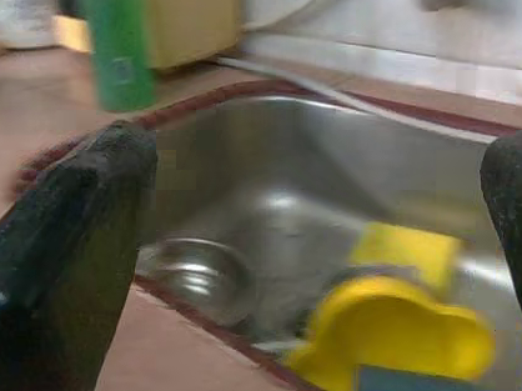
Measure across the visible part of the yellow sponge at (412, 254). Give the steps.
True size ≈ 9.3 cm
Edges: (364, 236), (452, 269)
Size in the image = √((452 - 364)² + (269 - 236)²) = 94 px
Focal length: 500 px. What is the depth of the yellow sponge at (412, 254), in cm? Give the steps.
Distance = focal length × true size / size in the image = 500 × 9.3 / 94 = 49.5 cm
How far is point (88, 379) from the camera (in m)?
0.070
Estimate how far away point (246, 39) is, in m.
0.710
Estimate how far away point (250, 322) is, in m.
0.462
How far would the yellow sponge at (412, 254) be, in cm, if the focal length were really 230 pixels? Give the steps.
Distance = focal length × true size / size in the image = 230 × 9.3 / 94 = 22.8 cm
